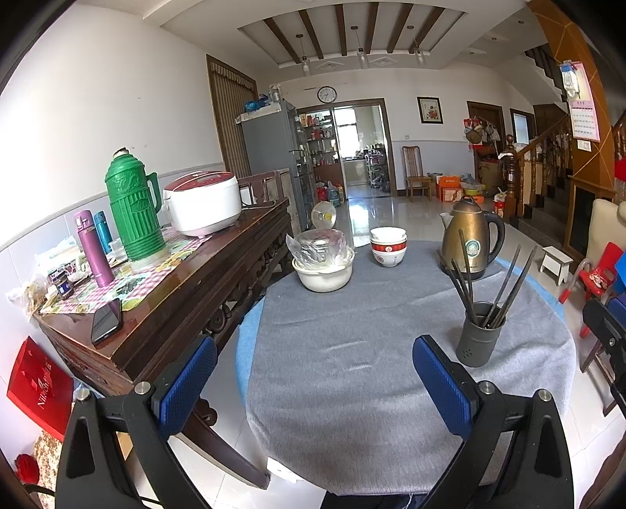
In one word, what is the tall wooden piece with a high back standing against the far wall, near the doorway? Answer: Chair
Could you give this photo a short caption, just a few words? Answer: Home dining area with a cloth-covered table
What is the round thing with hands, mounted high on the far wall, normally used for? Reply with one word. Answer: Timekeeping
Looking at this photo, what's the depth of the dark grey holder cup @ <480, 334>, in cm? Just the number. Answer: 31.5
